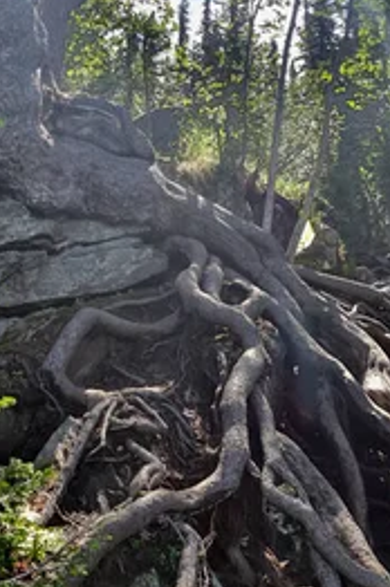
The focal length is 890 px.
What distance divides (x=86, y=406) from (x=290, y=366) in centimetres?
201

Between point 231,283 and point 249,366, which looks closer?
point 249,366

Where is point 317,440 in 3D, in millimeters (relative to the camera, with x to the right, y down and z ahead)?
(998, 1197, 7182)

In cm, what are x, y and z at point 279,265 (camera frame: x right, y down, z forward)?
(81, -27, 852)

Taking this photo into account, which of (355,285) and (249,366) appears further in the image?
(355,285)

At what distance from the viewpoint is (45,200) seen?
27.4 feet

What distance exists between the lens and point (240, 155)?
15.4 metres

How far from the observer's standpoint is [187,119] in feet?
55.1

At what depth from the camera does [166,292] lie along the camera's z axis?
25.1 ft

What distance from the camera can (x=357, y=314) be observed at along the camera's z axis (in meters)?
8.77

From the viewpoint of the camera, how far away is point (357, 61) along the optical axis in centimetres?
1458

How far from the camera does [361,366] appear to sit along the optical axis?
25.4 ft

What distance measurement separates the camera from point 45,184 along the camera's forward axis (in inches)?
332

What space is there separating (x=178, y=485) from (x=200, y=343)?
1553 millimetres

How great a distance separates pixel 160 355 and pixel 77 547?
2.69 m

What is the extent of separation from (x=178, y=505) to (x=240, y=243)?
11.8 ft

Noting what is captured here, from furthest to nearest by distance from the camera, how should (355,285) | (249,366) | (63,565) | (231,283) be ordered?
1. (355,285)
2. (231,283)
3. (249,366)
4. (63,565)

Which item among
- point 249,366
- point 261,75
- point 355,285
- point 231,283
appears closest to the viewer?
point 249,366

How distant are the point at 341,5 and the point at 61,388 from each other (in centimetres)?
1043

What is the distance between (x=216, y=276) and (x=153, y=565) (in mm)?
3014

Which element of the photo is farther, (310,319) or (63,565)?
(310,319)

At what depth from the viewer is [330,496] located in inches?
234

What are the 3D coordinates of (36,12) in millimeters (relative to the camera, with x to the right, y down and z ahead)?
(-1640, -2947, 9531)
